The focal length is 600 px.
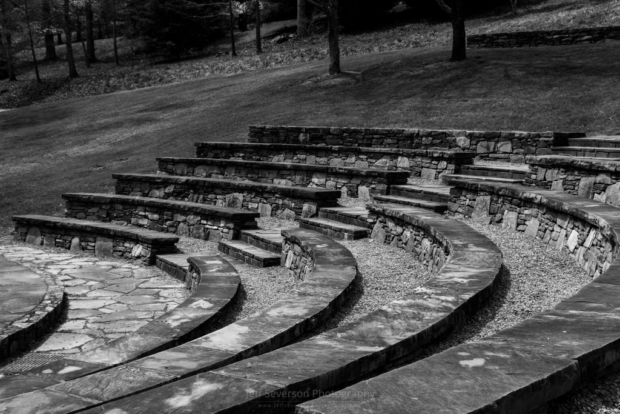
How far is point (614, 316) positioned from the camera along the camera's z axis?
3.23 metres

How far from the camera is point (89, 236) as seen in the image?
417 inches

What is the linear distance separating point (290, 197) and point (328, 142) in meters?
4.30

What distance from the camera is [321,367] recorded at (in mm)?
2984

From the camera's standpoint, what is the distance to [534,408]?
2.56 metres

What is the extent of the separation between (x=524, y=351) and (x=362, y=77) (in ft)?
69.2

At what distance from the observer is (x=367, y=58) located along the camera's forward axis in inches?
1100

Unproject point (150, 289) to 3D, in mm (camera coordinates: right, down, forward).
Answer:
(-2157, 1113, 8086)

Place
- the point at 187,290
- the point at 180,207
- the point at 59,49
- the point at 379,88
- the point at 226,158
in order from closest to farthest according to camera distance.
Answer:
the point at 187,290, the point at 180,207, the point at 226,158, the point at 379,88, the point at 59,49

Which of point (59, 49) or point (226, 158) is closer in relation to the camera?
point (226, 158)

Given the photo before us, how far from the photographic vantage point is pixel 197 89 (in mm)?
28859

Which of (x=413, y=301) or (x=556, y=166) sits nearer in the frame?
(x=413, y=301)

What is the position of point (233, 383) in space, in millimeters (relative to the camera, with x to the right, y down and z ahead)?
(-363, 835, 2834)

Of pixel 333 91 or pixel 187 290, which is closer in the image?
pixel 187 290

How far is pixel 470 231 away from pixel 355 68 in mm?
19385

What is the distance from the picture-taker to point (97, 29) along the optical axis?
2867 inches

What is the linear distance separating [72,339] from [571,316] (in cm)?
486

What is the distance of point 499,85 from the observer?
18.9 metres

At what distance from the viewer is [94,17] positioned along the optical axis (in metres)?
47.1

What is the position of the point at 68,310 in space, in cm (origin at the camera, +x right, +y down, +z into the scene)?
(-284, 122, 705)

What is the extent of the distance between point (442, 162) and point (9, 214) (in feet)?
31.3

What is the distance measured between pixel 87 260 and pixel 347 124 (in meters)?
9.87

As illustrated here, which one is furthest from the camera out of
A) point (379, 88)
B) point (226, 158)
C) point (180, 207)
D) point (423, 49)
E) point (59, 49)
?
point (59, 49)
